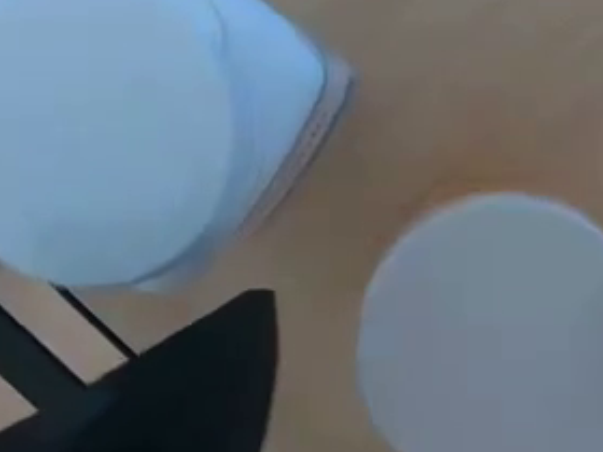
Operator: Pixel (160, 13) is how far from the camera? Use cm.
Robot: 8 cm
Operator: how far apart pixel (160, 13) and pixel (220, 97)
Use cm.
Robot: 1 cm
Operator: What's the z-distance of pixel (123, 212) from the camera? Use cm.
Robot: 8 cm
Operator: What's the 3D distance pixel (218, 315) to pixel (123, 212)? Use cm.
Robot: 2 cm
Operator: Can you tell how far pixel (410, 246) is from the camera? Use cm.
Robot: 9 cm
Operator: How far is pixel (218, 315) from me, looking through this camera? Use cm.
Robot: 10 cm
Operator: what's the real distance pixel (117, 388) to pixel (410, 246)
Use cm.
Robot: 4 cm
